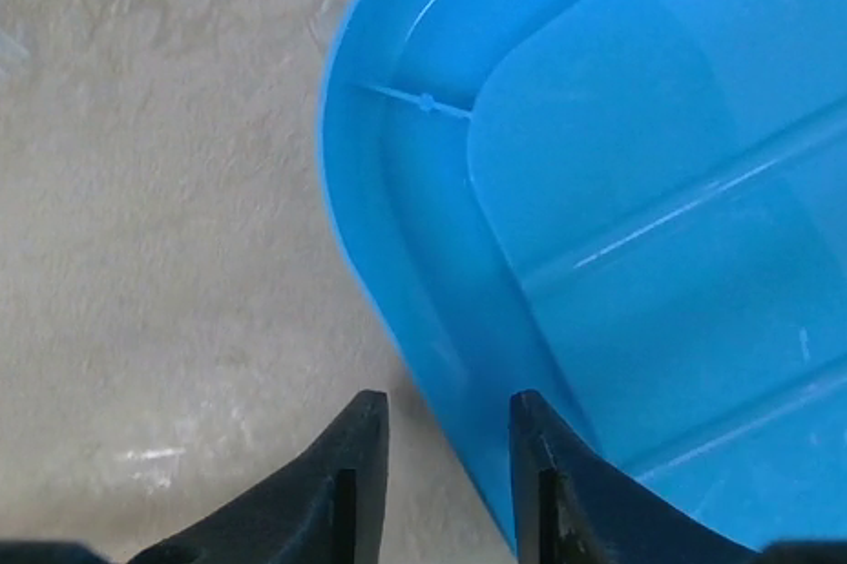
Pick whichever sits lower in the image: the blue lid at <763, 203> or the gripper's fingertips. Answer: the gripper's fingertips
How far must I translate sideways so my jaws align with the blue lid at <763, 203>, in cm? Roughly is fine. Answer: 6 cm right
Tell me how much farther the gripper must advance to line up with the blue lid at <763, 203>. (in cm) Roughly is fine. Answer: 2 cm
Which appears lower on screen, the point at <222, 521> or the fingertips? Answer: the point at <222, 521>
